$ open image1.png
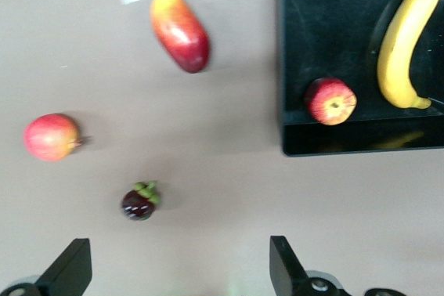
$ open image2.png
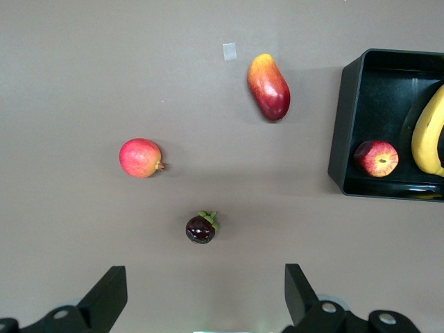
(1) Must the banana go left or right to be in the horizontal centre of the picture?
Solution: left
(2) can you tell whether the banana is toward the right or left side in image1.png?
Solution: right
